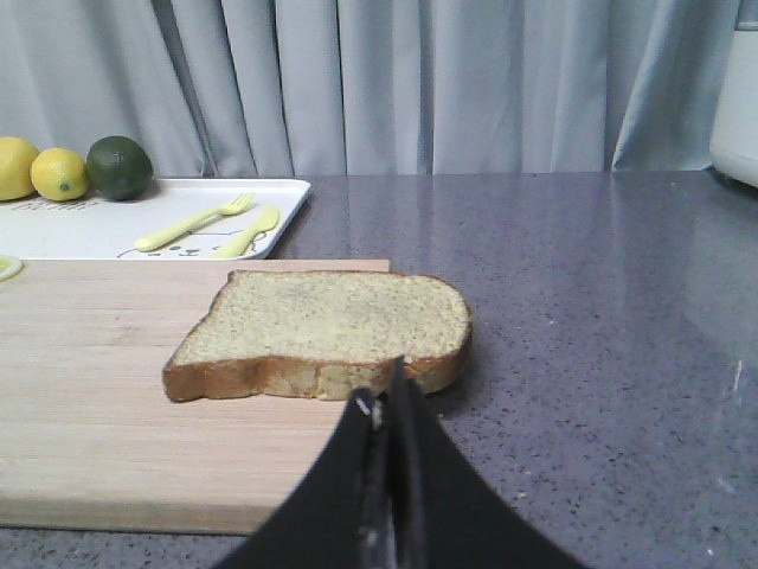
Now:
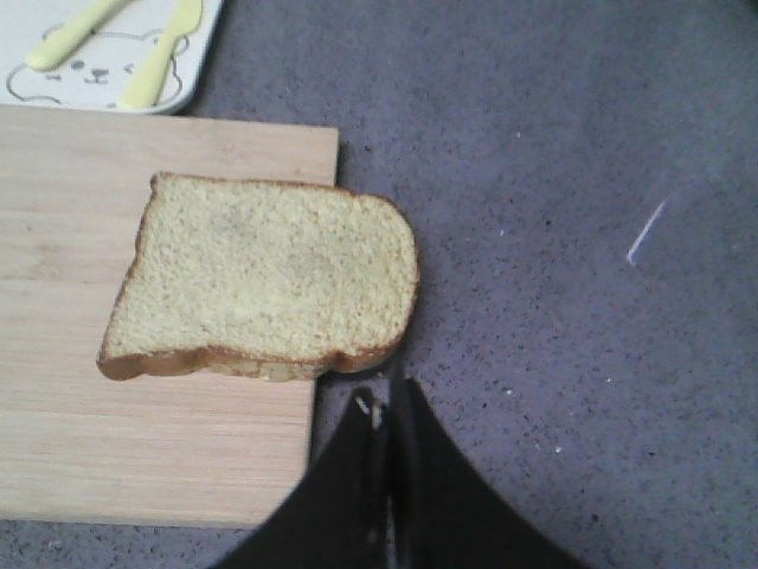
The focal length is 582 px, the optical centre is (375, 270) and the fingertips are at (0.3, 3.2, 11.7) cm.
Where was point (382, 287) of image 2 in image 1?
[434, 323]
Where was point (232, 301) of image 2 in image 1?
[293, 332]
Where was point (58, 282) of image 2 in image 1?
[135, 346]
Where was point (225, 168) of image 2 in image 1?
[292, 269]
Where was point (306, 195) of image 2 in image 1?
[361, 276]
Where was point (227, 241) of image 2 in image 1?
[291, 301]
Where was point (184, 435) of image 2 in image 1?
[237, 437]
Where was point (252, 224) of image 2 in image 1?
[314, 292]
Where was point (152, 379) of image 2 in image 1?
[211, 402]
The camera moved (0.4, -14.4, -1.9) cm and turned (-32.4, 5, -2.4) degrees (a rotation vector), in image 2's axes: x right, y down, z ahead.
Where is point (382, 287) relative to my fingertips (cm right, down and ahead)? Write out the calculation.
Match in image 1: (434, 323)
Lens distortion: small
Corrected for the turn = (434, 323) rotated by (32.4, -5, 2.4) degrees = (391, -27)
Parallax in y = -27 - 287 = -314 px
Pixels from centre = -27 - 270 = -297 px
Depth = (focal length * move down - pixels from centre * move ahead) / parallax = (582 * (-14.4) - (-297) * (-1.9)) / (-314) = (-8380.8 - 564.3) / (-314) = -8945.1 / (-314) = 28.5 cm
Right of the camera = (x - centre x) * depth / focal length = (382 - 375) * 28.5 / 582 = 0.3 cm
Down from the camera = (y - centre y) * depth / focal length = (287 - 270) * 28.5 / 582 = 0.8 cm
Offset = (right, down, depth) - fingertips = (0.3, 0.8, 28.5) - (0.3, 3.2, 11.7) = (0.0, -2.4, 16.8) cm
Between the fingers? no
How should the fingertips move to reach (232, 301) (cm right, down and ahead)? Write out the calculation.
Match in image 1: (293, 332)
Lens distortion: small
Corrected for the turn = (293, 332) rotated by (32.4, -5, 2.4) degrees = (231, -26)
Parallax in y = -26 - 301 = -327 px
Pixels from centre = -26 - 270 = -296 px
Depth = (focal length * move down - pixels from centre * move ahead) / parallax = (582 * (-14.4) - (-296) * (-1.9)) / (-327) = (-8380.8 - 562.4) / (-327) = -8943.2 / (-327) = 27.3 cm
Right of the camera = (x - centre x) * depth / focal length = (232 - 375) * 27.3 / 582 = -6.7 cm
Down from the camera = (y - centre y) * depth / focal length = (301 - 270) * 27.3 / 582 = 1.5 cm
Offset = (right, down, depth) - fingertips = (-6.7, 1.5, 27.3) - (0.3, 3.2, 11.7) = (-7.0, -1.7, 15.6) cm
Between the fingers? no
